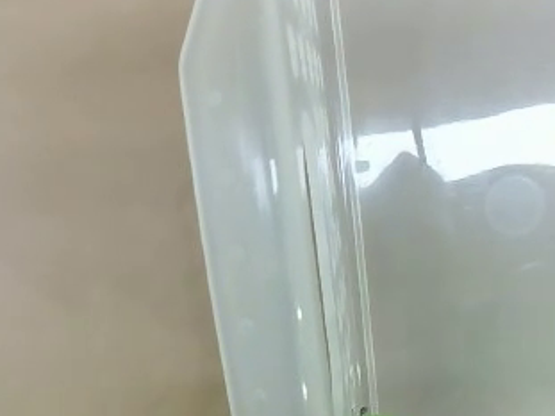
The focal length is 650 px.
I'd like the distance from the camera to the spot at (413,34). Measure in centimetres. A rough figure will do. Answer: About 15 cm from the camera.
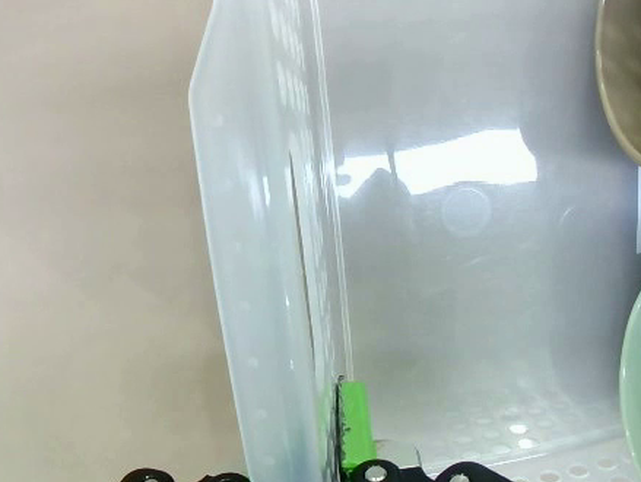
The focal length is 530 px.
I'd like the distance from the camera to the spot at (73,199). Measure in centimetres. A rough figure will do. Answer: About 17 cm from the camera.
